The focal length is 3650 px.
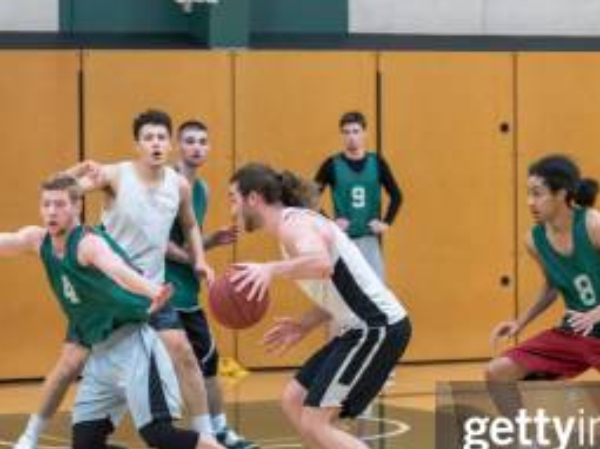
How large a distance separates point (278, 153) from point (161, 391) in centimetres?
1242

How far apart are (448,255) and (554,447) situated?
29.3 feet

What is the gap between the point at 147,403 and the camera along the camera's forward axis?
14.5 m

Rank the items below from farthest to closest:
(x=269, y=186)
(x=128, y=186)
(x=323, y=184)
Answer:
1. (x=323, y=184)
2. (x=128, y=186)
3. (x=269, y=186)

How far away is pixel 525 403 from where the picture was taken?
21404 mm

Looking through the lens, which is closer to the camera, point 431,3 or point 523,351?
point 523,351

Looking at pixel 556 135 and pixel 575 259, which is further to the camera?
pixel 556 135

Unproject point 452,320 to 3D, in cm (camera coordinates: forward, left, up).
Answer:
(2803, -118, -74)

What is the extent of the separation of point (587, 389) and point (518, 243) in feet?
14.3

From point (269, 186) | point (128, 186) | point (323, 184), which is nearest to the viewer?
point (269, 186)

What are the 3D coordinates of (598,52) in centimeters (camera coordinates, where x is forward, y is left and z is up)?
(2862, -234, 135)

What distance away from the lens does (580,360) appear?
15614mm

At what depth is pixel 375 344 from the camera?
13884 millimetres

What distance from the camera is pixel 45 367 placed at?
2614 cm

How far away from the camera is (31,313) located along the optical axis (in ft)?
85.5

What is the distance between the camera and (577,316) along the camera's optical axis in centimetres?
1531

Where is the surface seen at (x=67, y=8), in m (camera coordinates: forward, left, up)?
(27.16, 1.73, 1.61)

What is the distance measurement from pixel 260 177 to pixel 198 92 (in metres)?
13.2

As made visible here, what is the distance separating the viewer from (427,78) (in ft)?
90.9

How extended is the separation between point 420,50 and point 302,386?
14.2 metres

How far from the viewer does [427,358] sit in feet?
91.8

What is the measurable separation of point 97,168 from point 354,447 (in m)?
3.09

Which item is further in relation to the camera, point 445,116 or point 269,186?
point 445,116
